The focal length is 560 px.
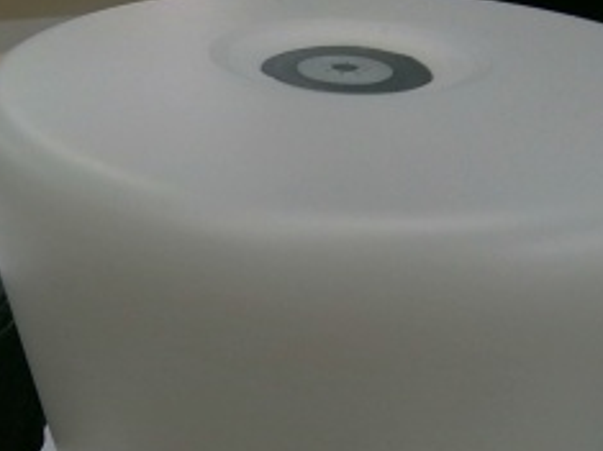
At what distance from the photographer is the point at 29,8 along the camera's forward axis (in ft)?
4.887

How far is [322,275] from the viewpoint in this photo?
43 millimetres

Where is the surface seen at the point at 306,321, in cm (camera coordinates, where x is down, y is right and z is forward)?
(0.8, 0.0, 4.3)

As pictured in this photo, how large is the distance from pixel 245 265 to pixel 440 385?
1.9cm

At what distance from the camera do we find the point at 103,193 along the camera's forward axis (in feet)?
0.149

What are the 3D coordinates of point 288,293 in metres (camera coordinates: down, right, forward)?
(0.005, -0.001, 0.043)

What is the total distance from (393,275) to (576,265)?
0.58 inches

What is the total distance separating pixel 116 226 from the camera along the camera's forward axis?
0.147 ft

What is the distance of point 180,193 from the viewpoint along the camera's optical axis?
4.5cm

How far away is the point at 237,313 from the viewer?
44 mm

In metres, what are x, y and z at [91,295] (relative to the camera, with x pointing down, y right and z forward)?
(0.006, -0.018, 0.047)

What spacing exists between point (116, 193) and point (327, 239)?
1.8 centimetres

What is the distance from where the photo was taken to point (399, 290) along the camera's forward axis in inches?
1.72

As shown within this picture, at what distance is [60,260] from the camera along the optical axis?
1.86 inches

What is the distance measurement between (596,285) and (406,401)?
1.8 centimetres

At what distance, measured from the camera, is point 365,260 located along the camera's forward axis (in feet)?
0.143

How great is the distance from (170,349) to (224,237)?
1.1 cm
